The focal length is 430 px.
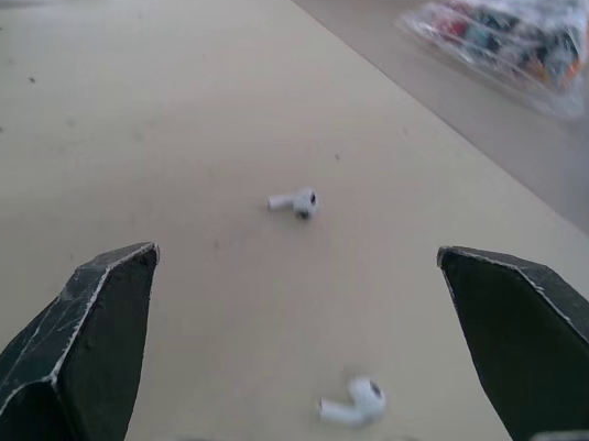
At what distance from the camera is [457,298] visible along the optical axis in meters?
0.10

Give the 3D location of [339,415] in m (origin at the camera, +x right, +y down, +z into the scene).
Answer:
(0.018, 0.080, 0.178)

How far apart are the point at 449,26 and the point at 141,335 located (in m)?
0.44

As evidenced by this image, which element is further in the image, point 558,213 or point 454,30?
point 454,30

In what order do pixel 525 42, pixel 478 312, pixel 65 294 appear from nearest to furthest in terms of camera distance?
pixel 65 294
pixel 478 312
pixel 525 42

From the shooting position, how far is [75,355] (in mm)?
60

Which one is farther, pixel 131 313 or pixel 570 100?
pixel 570 100

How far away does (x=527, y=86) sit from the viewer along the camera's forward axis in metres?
0.40

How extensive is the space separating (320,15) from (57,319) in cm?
41.9

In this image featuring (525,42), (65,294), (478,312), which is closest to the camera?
(65,294)

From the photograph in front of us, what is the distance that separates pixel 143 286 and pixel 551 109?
16.45 inches

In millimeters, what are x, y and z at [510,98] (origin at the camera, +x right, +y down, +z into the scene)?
(202, -114, 406)

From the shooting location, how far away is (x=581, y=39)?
16.52 inches

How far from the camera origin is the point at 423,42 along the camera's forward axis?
0.43 metres

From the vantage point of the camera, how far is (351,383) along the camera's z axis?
0.19 metres

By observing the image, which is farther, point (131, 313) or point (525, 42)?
point (525, 42)

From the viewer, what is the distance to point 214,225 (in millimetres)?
227

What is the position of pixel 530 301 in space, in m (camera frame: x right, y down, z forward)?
(0.039, 0.014, 0.073)

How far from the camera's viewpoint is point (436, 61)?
16.48 inches

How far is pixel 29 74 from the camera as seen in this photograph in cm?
26.3

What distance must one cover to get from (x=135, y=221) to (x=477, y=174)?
0.791 ft

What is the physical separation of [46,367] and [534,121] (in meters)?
0.43

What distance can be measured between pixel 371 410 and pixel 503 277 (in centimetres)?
12.3
